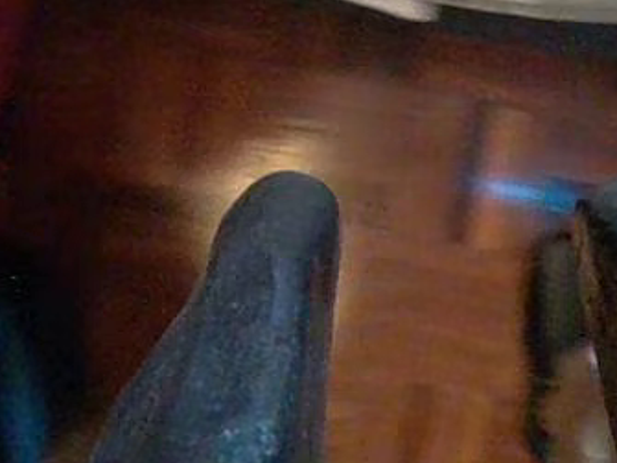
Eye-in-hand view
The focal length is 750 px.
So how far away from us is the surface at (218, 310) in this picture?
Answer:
7 cm.
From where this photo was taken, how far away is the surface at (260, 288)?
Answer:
7 cm.
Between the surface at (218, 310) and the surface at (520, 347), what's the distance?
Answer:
64 cm.
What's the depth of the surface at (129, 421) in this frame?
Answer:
6 cm.
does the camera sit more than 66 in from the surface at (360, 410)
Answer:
No.
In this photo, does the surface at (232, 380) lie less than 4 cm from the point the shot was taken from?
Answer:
No.
